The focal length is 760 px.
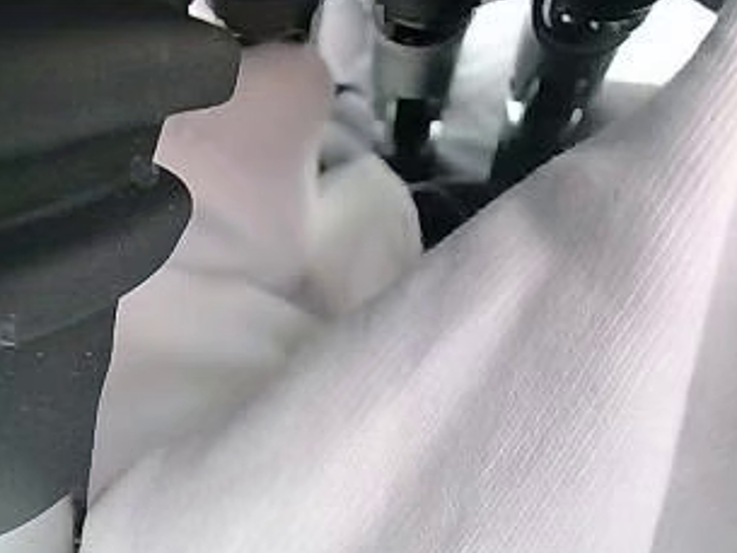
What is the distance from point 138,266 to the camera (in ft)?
0.203

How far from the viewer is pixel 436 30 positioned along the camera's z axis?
12.6cm

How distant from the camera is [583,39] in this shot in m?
0.117

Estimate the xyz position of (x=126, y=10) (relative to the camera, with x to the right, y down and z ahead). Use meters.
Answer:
(-0.017, -0.018, 0.056)

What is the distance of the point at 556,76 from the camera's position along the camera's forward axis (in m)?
0.127

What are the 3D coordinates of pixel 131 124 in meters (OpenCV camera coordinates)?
(-0.018, -0.011, 0.059)

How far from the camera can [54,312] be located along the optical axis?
57 millimetres

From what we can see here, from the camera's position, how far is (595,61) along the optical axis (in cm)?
12.5

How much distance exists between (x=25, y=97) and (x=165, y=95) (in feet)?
0.042

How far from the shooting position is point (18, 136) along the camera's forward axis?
5.0 cm

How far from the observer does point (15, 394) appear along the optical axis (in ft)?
0.198

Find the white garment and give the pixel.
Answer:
(569, 443)
